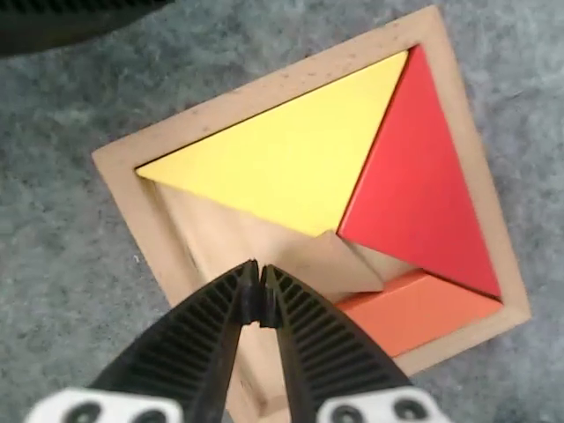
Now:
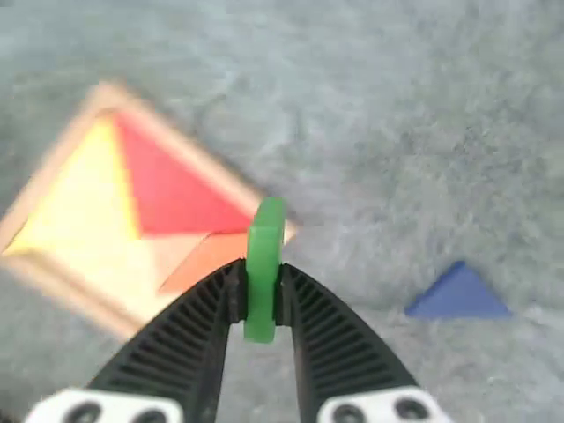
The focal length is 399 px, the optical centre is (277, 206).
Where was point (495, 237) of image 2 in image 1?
out of view
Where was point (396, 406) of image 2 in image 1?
on the gripper
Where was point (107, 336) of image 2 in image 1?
hidden
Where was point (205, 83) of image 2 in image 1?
[521, 68]
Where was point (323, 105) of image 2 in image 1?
out of view
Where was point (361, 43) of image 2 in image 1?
out of view
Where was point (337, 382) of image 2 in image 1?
on the gripper
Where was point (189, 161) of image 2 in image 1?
[474, 162]
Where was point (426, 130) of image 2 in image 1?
out of view
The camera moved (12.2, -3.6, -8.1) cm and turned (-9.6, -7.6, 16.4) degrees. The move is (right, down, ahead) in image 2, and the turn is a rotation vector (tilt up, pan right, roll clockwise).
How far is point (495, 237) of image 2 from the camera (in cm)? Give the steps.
In image 1: out of view, so can't triangulate
Depth ≈ 24.0 cm
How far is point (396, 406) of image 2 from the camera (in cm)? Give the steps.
In image 1: it moves with the camera, so can't triangulate
Depth ≈ 7.5 cm
